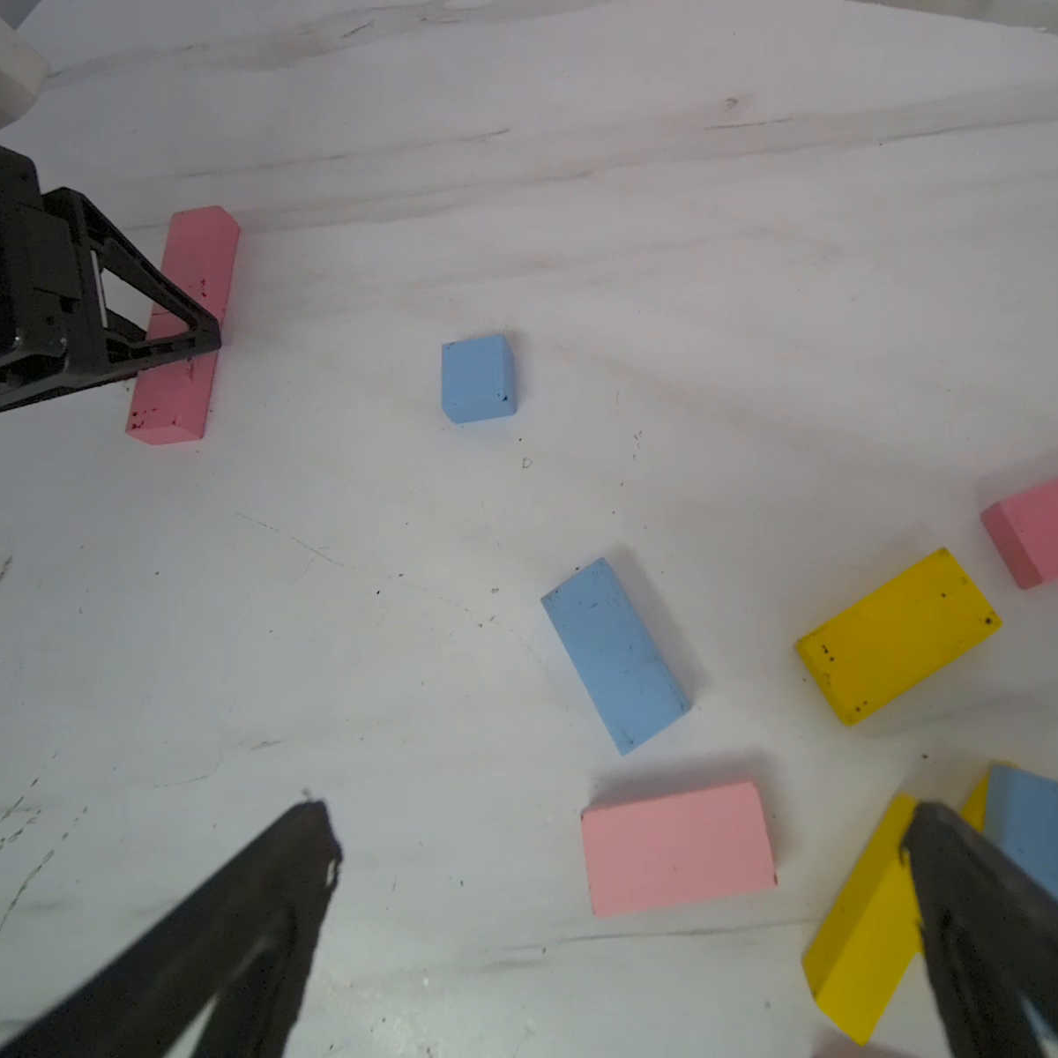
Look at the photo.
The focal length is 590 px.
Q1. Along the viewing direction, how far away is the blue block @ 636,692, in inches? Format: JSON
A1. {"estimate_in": 8.2}

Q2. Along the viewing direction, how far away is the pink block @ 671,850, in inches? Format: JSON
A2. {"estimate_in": 7.6}

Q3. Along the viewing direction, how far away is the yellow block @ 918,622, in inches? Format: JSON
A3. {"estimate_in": 7.9}

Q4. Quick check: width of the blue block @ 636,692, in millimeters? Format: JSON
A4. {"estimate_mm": 28}

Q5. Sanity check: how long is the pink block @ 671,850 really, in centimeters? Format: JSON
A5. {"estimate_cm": 6.0}

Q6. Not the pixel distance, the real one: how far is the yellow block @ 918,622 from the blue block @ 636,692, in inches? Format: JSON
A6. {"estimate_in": 3.9}

